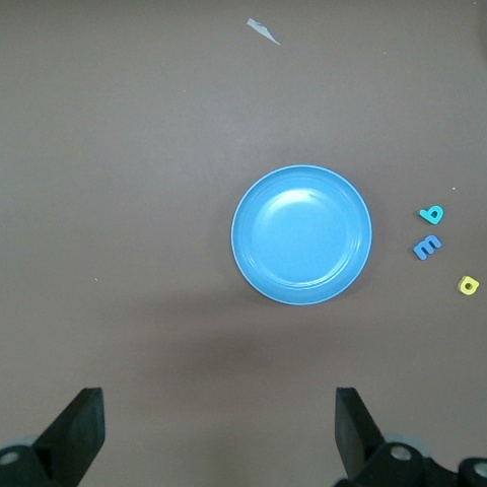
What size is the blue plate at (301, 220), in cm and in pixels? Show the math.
True span ~ 19.7 cm
Edge pixels: (301, 165), (301, 304)
Span in pixels = 304 - 165 = 139 px
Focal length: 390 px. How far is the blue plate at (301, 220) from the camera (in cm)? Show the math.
Distance from the camera = focal length * true span / span in pixels = 390 * 19.7 / 139 = 55.3 cm
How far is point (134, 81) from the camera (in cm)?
54.8
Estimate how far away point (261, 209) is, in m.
0.561
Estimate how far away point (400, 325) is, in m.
0.592
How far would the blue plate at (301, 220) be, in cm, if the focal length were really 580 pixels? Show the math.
Distance from the camera = focal length * true span / span in pixels = 580 * 19.7 / 139 = 82.2 cm
